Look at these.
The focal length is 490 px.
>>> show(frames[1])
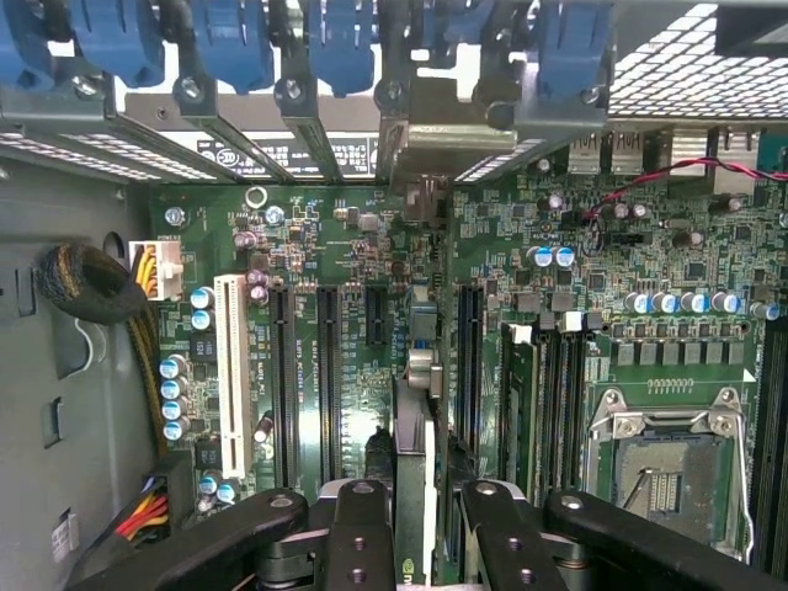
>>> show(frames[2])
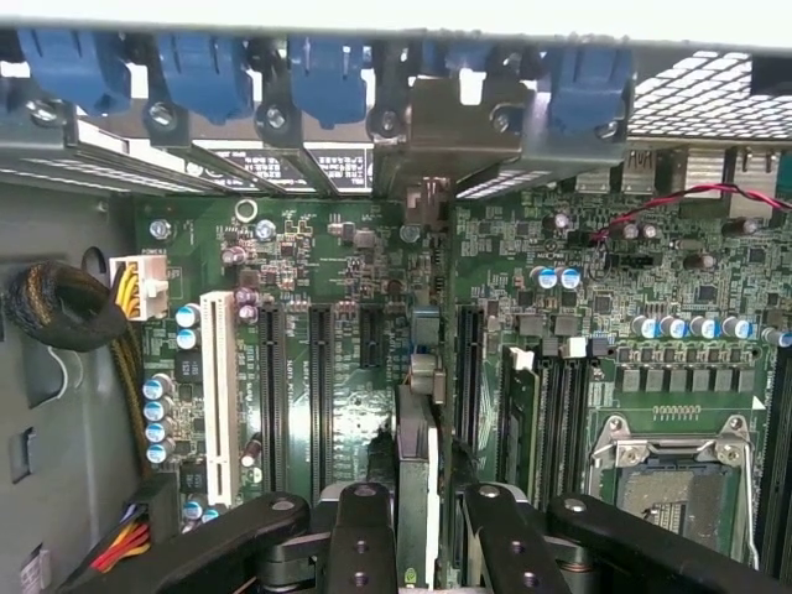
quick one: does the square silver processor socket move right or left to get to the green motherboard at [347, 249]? left
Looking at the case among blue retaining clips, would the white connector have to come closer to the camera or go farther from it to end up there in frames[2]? closer
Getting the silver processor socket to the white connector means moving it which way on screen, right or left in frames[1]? left
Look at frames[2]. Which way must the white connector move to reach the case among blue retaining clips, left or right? right
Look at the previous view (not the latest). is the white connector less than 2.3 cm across yep
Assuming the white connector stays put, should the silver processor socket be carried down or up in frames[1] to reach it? up
